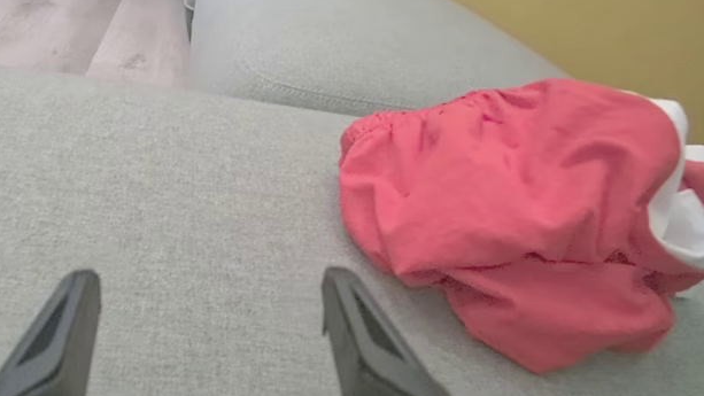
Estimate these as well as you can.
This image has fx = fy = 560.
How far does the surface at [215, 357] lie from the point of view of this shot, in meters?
0.193
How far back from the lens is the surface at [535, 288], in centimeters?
23.5
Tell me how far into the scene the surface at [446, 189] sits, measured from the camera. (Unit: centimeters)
24.6
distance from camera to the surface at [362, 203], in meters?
0.273
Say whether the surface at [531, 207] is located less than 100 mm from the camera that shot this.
no
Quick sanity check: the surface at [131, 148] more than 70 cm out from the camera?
no
